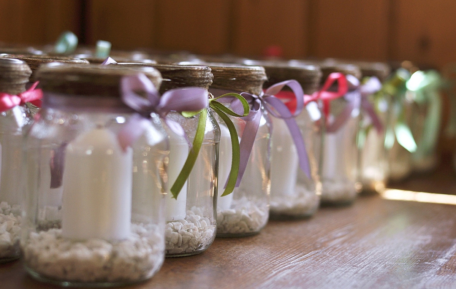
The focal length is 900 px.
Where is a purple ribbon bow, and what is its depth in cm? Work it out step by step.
Pixel: (275, 112)
Edges: (237, 186), (277, 83)
Size in the image = √((277 − 237)² + (186 − 83)²) = 110 px
True size ≈ 8.9 cm
Distance = focal length × true size ÷ size in the image = 900 × 8.9 ÷ 110 = 72.8 cm
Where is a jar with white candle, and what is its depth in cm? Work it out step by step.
Pixel: (92, 182)
Edges: (86, 65), (97, 284)
Size in the image = √((97 − 86)² + (284 − 65)²) = 219 px
True size ≈ 13.7 cm
Distance = focal length × true size ÷ size in the image = 900 × 13.7 ÷ 219 = 56.3 cm
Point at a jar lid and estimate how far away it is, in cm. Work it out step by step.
Pixel: (89, 78)
Edges: (38, 79), (160, 77)
Size in the image = √((160 − 38)² + (79 − 77)²) = 122 px
True size ≈ 7.3 cm
Distance = focal length × true size ÷ size in the image = 900 × 7.3 ÷ 122 = 53.9 cm
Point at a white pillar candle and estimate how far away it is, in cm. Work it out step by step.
Pixel: (96, 188)
Edges: (95, 237), (98, 128)
Size in the image = √((98 − 95)² + (237 − 128)²) = 109 px
True size ≈ 6.8 cm
Distance = focal length × true size ÷ size in the image = 900 × 6.8 ÷ 109 = 56.1 cm
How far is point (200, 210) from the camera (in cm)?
66.2
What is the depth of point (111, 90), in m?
0.540
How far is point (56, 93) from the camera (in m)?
0.543
